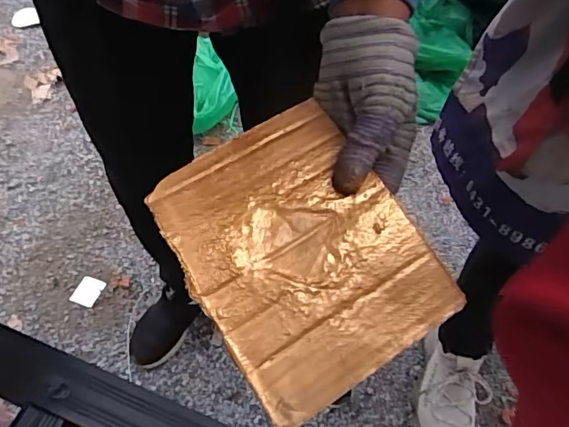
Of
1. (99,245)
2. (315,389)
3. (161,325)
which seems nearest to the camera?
(315,389)

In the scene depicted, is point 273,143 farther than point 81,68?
No

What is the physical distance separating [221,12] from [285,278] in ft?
0.840

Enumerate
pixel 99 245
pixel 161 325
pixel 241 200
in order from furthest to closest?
pixel 99 245 → pixel 161 325 → pixel 241 200

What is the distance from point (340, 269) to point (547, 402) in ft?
0.600

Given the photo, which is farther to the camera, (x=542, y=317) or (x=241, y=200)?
(x=241, y=200)

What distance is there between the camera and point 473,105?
0.583 metres

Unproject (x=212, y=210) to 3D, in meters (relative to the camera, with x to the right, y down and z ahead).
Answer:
(-0.046, -0.002, 0.310)

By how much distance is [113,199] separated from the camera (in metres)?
1.093

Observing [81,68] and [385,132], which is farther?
[81,68]

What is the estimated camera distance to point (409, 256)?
0.309 meters

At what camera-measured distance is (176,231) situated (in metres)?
0.300

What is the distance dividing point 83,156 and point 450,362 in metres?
0.926

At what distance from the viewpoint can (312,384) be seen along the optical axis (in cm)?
28.5

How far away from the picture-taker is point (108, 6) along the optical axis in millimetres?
408

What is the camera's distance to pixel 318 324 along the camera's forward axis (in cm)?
29.3

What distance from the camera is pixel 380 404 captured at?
895 mm

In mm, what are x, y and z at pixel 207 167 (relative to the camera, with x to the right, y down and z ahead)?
(-51, -30, 321)

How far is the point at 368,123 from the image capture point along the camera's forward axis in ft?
0.991

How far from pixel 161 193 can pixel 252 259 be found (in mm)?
72

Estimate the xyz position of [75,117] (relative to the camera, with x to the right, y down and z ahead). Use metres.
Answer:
(-0.530, -0.244, 1.223)

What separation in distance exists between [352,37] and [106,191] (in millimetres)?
925

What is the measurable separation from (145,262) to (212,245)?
751mm
